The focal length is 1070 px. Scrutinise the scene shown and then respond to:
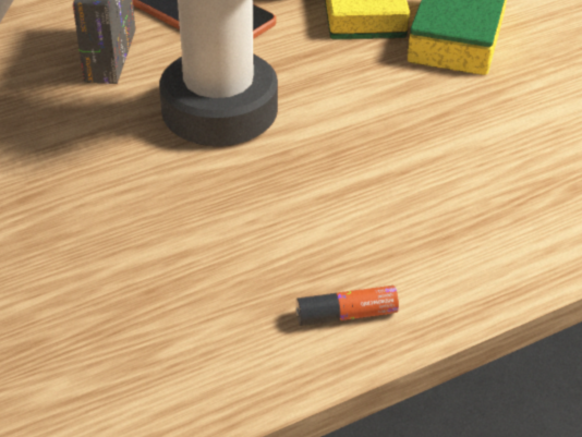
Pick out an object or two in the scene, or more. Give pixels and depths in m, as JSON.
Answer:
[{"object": "box", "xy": [104, 25], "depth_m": 0.853}, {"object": "battery", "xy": [347, 305], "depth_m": 0.689}, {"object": "sponge", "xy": [459, 22], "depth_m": 0.903}]

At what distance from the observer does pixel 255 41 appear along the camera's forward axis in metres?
0.94

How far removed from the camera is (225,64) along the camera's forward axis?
2.629 feet

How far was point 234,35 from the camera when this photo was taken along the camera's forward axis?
0.79m

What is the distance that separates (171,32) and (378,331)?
38.5 cm

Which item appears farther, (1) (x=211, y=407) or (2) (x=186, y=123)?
(2) (x=186, y=123)

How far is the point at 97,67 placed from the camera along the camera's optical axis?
0.88 metres

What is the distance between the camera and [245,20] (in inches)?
31.07

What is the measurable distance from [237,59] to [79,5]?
0.14 m

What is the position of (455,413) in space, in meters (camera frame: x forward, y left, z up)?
(1.588, -0.243, -0.289)

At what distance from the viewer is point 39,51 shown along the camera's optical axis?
3.037 ft

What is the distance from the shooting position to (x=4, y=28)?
0.95 meters

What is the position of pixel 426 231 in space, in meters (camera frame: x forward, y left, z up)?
(0.764, -0.097, -0.009)

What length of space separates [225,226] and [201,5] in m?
0.16

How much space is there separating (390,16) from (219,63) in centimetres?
19.9

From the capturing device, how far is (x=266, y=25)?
947 millimetres
